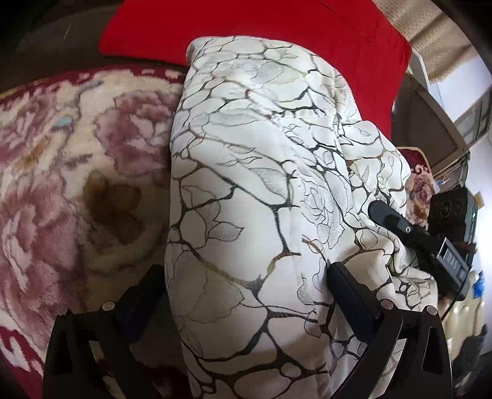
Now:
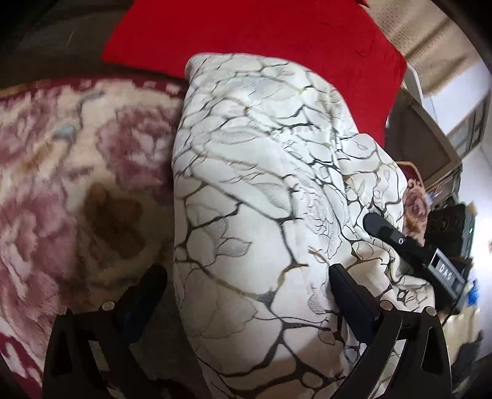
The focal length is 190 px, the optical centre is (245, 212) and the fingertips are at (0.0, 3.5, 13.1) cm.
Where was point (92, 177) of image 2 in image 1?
[90, 164]
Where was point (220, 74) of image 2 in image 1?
[221, 56]
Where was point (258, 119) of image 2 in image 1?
[259, 102]
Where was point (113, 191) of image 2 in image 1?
[111, 178]
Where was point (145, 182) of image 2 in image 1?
[144, 167]
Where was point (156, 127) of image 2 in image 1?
[155, 111]
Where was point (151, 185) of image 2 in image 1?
[151, 169]
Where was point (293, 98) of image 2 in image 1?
[297, 81]
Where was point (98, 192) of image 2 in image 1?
[96, 179]
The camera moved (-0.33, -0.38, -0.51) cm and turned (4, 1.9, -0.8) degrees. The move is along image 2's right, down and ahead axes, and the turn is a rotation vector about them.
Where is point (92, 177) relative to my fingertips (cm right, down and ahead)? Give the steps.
In image 1: (90, 164)
Lens distortion: too large to triangulate
Depth ~ 11.2 cm
Right of the camera ~ -12.1 cm
Down from the camera ~ -2.7 cm
From the fingertips = (right, down, depth) - fingertips = (-12.1, -2.7, 11.2) - (0.0, 3.5, 13.1) = (-12.1, -6.2, -1.9) cm
Would the fingertips close on that exact spot? no
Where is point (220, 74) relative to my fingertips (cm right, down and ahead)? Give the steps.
In image 1: (221, 56)
Lens distortion: too large to triangulate
Depth ~ 14.9 cm
Right of the camera ~ -2.5 cm
Down from the camera ~ -13.5 cm
From the fingertips = (right, down, depth) - fingertips = (-2.5, -13.5, 14.9) - (0.0, 3.5, 13.1) = (-2.5, -17.0, 1.8) cm
Would the fingertips close on that exact spot? no
